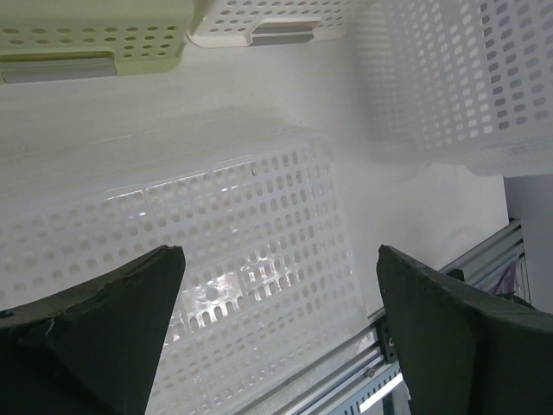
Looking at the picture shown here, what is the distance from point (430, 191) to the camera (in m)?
0.512

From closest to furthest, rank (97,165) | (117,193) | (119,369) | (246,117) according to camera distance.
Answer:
(119,369), (117,193), (97,165), (246,117)

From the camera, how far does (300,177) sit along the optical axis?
278 millimetres

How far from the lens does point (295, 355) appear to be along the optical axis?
28.4 centimetres

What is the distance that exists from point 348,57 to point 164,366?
15.47 inches

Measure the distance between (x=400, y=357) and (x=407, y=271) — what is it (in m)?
0.033

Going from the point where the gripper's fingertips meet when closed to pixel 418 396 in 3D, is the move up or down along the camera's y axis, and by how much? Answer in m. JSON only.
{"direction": "down", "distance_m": 0.039}

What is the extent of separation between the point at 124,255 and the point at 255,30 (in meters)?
0.254

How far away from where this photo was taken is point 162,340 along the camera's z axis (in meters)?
0.130

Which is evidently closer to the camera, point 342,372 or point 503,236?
point 342,372

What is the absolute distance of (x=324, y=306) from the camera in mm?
296

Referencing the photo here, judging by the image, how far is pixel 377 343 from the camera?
47.6 cm

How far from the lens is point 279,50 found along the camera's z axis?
375mm

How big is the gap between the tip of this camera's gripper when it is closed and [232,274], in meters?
0.111

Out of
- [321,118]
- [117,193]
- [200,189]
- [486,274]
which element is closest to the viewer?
[117,193]

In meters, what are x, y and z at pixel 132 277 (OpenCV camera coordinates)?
(-0.044, 0.021, 0.104)

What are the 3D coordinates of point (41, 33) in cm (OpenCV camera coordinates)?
(-15.4, -11.7, 22.0)

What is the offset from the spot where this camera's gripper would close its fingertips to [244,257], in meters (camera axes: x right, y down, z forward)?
(-0.025, 0.017, 0.107)

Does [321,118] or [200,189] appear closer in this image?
[200,189]

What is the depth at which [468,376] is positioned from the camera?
7.5 centimetres

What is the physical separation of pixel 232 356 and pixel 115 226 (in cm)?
12.7

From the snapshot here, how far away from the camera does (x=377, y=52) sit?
1.462ft

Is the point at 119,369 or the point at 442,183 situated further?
the point at 442,183

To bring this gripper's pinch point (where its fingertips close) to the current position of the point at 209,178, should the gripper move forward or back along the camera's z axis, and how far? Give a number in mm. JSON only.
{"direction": "forward", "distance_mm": 91}

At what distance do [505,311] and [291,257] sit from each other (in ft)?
0.676

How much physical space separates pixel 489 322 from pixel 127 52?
0.304m

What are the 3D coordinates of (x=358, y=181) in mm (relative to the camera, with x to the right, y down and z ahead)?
(105, -39, 440)
